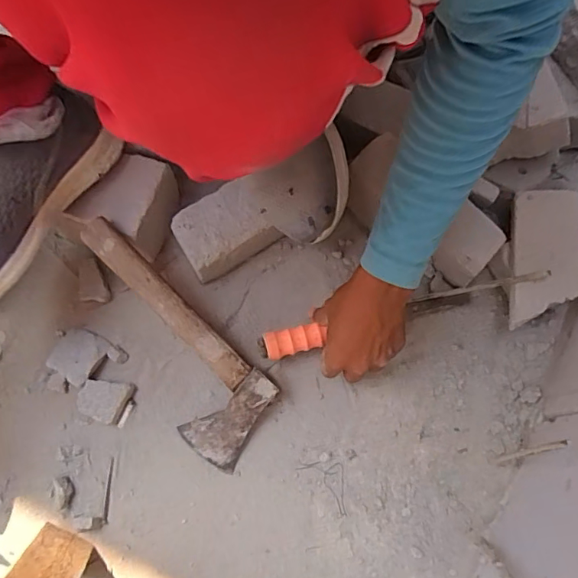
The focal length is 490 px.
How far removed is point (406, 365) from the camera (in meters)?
0.589

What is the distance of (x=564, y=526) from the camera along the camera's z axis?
0.378 meters

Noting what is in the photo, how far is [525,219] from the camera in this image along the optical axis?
1.818 feet

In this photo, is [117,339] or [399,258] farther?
[117,339]

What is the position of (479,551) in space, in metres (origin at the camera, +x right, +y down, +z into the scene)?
(0.205, 0.282, 0.489)

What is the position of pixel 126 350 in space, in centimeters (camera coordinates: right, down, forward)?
(-20.2, 8.0, 61.7)

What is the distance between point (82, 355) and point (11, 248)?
0.527 feet

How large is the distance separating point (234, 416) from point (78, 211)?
29.8 cm

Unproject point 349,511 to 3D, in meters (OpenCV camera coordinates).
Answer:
(0.070, 0.260, 0.543)

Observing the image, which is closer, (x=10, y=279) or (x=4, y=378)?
(x=10, y=279)

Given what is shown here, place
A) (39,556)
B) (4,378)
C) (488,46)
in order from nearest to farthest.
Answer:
1. (488,46)
2. (39,556)
3. (4,378)

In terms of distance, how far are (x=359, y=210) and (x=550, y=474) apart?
36.3 centimetres

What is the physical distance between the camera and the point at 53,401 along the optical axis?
23.81 inches

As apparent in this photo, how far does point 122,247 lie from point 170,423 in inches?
8.48

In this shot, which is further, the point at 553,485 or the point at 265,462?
the point at 265,462

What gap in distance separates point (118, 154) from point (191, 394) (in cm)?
29.6

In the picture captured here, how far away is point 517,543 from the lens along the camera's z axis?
1.403 feet

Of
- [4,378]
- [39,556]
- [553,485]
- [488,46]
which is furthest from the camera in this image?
[4,378]

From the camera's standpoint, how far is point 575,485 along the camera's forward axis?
39.2cm

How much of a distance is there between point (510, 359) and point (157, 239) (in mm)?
467

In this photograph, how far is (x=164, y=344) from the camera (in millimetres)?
617

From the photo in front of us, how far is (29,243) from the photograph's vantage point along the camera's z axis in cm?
53.1

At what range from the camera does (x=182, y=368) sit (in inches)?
23.90
